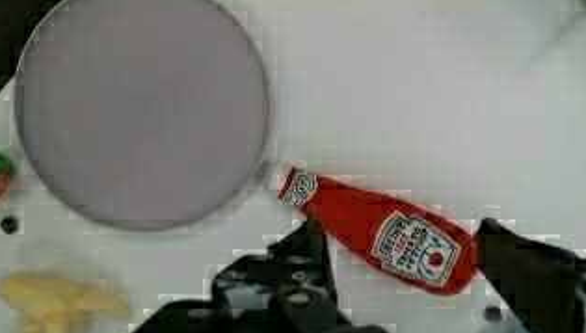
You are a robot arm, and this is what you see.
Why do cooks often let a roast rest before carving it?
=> Resting helps the meat hold on to its juices when it is cut.
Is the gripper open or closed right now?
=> It looks open, with its dark fingers spread apart.
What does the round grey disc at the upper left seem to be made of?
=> It looks like smooth, matte plastic, though it could be another material such as ceramic.
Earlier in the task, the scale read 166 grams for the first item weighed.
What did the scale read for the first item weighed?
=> The scale read 166 grams.
How far does the camera sit from the small red plastic Ketchup bottle at x=382, y=231? No need to be exact.
=> Roughly 536 mm.
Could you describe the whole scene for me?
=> A red Heinz tomato ketchup bottle lies at an angle on a pale surface, with black gripper parts near it at the bottom of the view. A round, greyish plate-like object is at the upper left. A yellow object with several lobes is at the lower left, and a bit of something red and green peeks in at the left edge.
